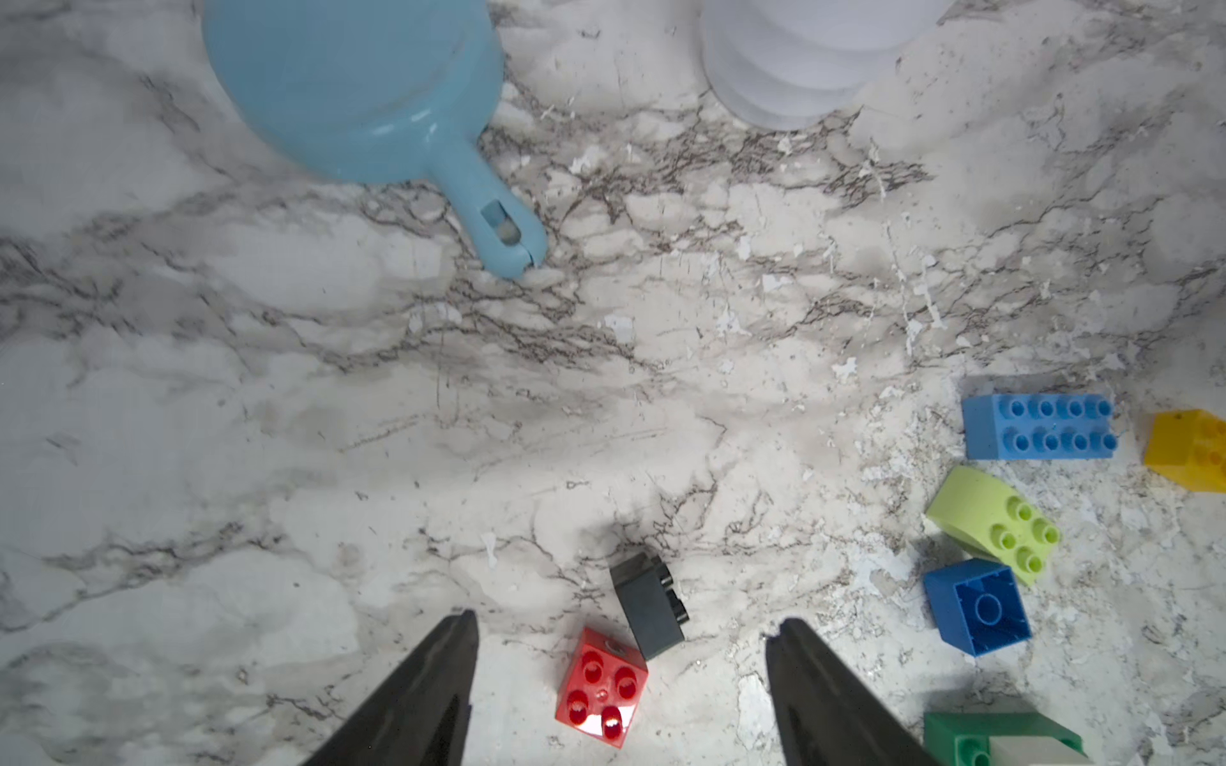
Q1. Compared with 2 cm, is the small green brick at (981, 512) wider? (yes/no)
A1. Yes

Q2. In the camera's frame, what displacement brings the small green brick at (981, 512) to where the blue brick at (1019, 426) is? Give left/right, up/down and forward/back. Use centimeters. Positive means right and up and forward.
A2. [+2.6, +4.0, +0.7]

